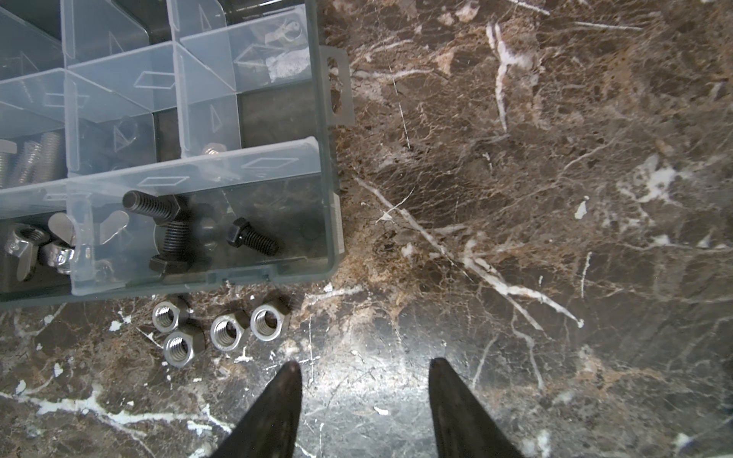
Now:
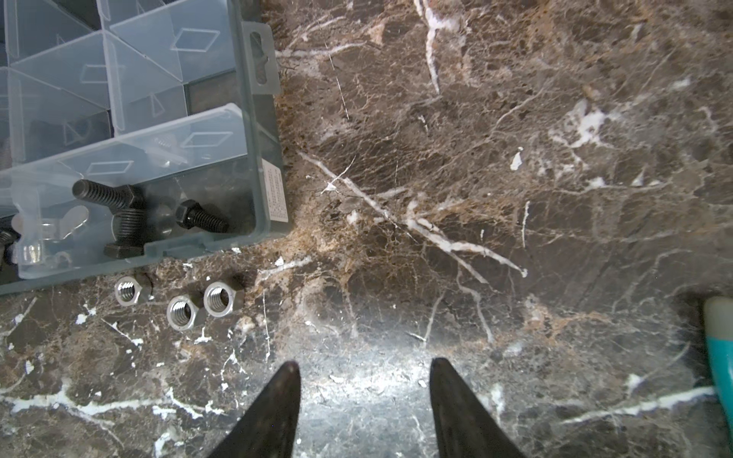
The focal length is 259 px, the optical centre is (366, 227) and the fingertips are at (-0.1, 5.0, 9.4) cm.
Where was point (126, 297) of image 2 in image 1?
[165, 324]
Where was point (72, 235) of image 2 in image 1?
[112, 241]
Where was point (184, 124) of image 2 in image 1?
[258, 152]
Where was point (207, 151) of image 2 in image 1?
[265, 171]
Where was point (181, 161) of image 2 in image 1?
[233, 177]
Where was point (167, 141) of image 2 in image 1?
[229, 162]
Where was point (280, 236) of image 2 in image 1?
[336, 266]
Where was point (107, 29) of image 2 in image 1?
[178, 40]
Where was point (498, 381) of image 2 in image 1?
[546, 427]
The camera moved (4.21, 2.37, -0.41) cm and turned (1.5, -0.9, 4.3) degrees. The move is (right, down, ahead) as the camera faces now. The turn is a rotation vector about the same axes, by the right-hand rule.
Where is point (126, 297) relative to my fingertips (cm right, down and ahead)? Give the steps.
In image 1: (165, 324)
Lens distortion: small
Without the rotation = (165, 324) rotated by (-1.5, 0.9, -4.3) degrees = (177, 345)
Disparity in x = 177 - 126 = 51 px
Pixels from centre = 177 - 366 = -189 px
Depth = (focal length × move right - pixels from centre × move ahead) / disparity = (259 × 4.21 - (-189) × (-0.41)) / 51 = (1090.39 - 77.49) / 51 = 1012.9 / 51 = 19.9 cm
Right of the camera ≈ -18.6 cm
Down from the camera ≈ 5.1 cm
From the fingertips = (right, down, depth) - fingertips = (-18.6, 5.1, 19.9) - (-0.1, 5.0, 9.4) = (-18.5, 0.1, 10.5) cm
Between the fingers? no
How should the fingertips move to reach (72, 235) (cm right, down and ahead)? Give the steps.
In image 1: (112, 241)
Lens distortion: small
Without the rotation = (112, 241) rotated by (-1.5, 0.9, -4.3) degrees = (121, 266)
Disparity in x = 121 - 72 = 49 px
Pixels from centre = 121 - 366 = -245 px
Depth = (focal length × move right - pixels from centre × move ahead) / disparity = (259 × 4.21 - (-245) × (-0.41)) / 49 = (1090.39 - 100.45) / 49 = 989.94 / 49 = 20.2 cm
Right of the camera ≈ -23.1 cm
Down from the camera ≈ 0.6 cm
From the fingertips = (right, down, depth) - fingertips = (-23.1, 0.6, 20.2) - (-0.1, 5.0, 9.4) = (-23.0, -4.4, 10.8) cm
Between the fingers? no
